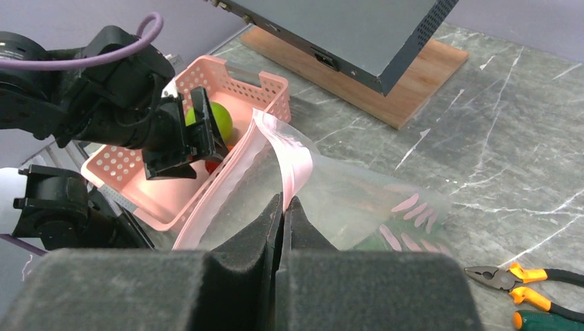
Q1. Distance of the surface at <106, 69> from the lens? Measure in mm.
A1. Its depth is about 263 mm.

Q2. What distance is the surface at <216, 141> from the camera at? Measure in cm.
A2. Maybe 41.9 cm.

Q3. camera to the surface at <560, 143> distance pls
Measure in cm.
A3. The depth is 43.7 cm.

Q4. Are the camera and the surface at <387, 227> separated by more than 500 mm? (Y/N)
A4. N.

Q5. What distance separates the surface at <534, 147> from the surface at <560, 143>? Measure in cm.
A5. About 3.7 cm apart.

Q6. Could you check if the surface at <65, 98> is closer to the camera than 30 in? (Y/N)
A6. Y.

